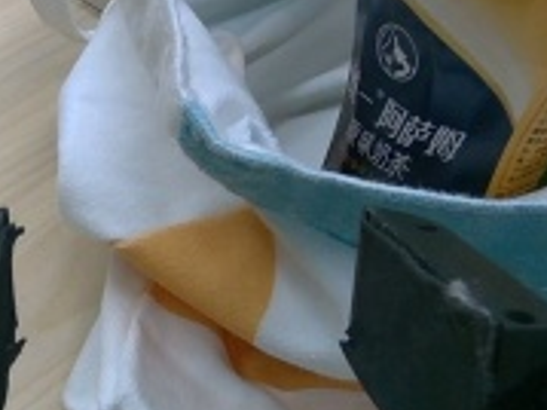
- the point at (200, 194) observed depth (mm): 169
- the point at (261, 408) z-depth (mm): 179
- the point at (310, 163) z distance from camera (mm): 271
